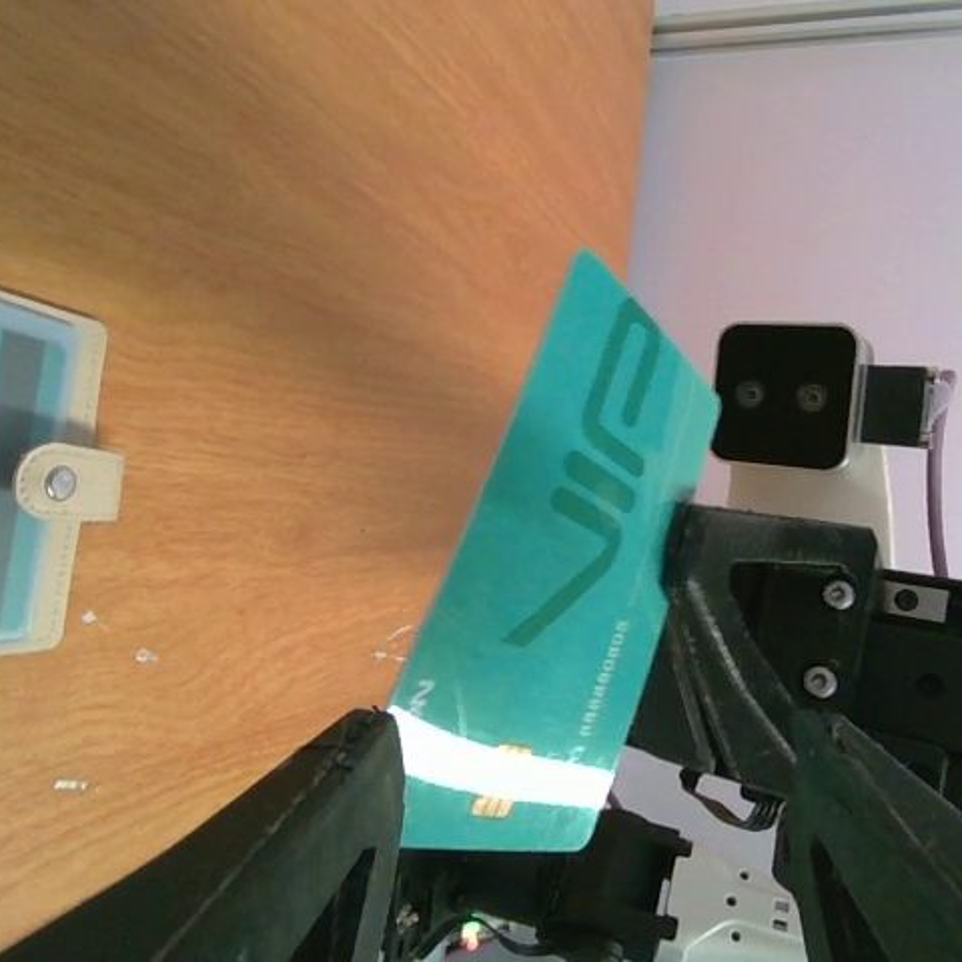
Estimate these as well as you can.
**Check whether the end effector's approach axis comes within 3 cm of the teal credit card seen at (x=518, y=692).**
Yes

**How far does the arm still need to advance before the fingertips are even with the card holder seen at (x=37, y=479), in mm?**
The card holder seen at (x=37, y=479): 117 mm.

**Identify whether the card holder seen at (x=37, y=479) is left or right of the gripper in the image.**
Confirmed: left.

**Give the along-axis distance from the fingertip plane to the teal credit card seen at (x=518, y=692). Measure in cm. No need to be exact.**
2 cm in the pointing direction.

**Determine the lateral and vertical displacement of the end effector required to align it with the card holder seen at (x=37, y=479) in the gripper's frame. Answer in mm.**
Move 153 mm left and 22 mm down.

